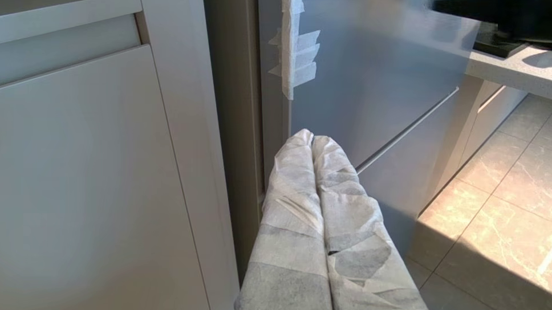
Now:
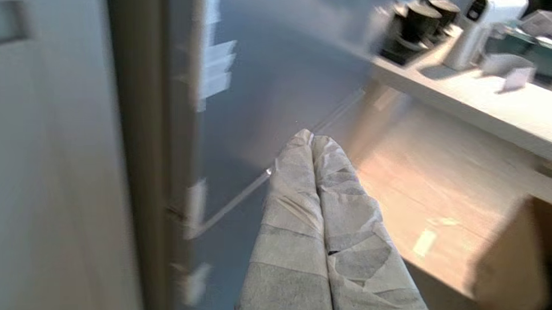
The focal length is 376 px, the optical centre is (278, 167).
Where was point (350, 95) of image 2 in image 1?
[444, 91]
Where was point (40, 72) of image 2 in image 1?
[156, 72]
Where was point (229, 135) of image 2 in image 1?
[318, 126]
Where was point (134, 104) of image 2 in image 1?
[231, 103]
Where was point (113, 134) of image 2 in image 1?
[214, 129]
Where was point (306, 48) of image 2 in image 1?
[392, 39]
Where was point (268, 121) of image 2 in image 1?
[357, 114]
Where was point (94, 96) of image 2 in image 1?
[198, 93]
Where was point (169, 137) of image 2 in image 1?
[262, 130]
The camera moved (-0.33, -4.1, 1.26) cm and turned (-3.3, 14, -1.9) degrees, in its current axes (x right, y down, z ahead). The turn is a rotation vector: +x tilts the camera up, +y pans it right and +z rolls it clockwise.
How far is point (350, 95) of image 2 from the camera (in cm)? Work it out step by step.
Same point in image 1: (444, 91)
Lens distortion: small
Without the rotation = (444, 91) rotated by (3.3, -14, 1.9) degrees = (347, 78)
Parallax in y = 78 - 95 = -17 px
Pixels from centre = 78 - 167 = -89 px
Depth = (focal length * move down - pixels from centre * move ahead) / parallax = (376 * (-4.1) - (-89) * 1.26) / (-17) = (-1541.6 - (-112.14)) / (-17) = -1429.46 / (-17) = 84.1 cm
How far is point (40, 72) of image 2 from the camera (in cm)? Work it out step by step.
Same point in image 1: (156, 72)
Lens distortion: small
Without the rotation = (156, 72) rotated by (3.3, -14, 1.9) degrees = (44, 29)
Parallax in y = 29 - 72 = -43 px
Pixels from centre = 29 - 167 = -138 px
Depth = (focal length * move down - pixels from centre * move ahead) / parallax = (376 * (-4.1) - (-138) * 1.26) / (-43) = (-1541.6 - (-173.88)) / (-43) = -1367.72 / (-43) = 31.8 cm
